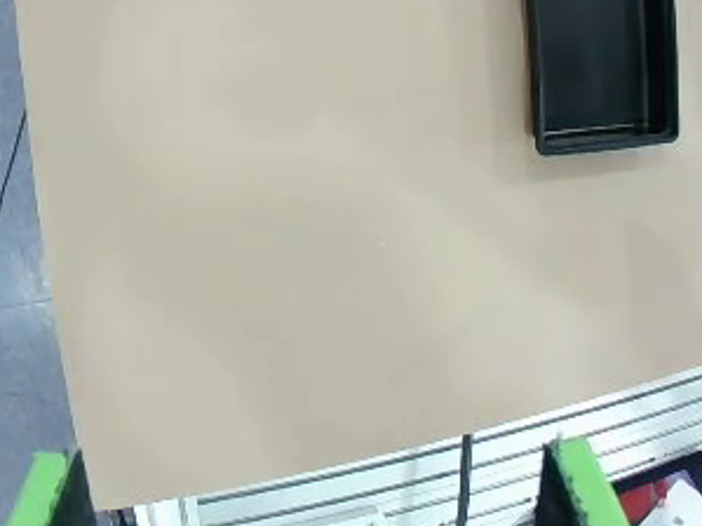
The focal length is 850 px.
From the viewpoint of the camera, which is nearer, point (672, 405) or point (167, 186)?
point (167, 186)

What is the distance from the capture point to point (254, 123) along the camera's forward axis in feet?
1.877

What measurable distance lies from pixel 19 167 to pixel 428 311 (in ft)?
3.122

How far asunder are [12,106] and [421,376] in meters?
0.971

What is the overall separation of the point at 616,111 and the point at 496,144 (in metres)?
0.117

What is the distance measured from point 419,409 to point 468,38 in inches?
11.38

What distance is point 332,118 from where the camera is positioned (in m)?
0.589

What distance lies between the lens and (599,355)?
71.4cm

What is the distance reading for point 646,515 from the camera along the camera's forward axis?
90.5cm

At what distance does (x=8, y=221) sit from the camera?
1.359 m

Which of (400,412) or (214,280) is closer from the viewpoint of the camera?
(214,280)

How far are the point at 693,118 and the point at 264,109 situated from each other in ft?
1.264

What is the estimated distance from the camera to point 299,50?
1.874ft

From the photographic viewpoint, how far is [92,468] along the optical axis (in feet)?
1.918

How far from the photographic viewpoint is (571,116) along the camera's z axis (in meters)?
0.655

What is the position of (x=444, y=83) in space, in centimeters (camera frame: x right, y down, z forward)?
(7.0, -13.2, 61.3)

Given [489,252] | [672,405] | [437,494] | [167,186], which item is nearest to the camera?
[167,186]

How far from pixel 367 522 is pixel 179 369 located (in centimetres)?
32.5

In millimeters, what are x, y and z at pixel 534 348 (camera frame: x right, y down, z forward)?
(151, 72, 688)

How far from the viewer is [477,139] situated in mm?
631

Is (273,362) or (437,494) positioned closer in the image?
(273,362)

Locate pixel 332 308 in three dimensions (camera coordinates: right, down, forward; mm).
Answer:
(-14, 34, 620)

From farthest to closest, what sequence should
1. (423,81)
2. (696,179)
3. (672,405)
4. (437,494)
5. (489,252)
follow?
(672,405)
(437,494)
(696,179)
(489,252)
(423,81)
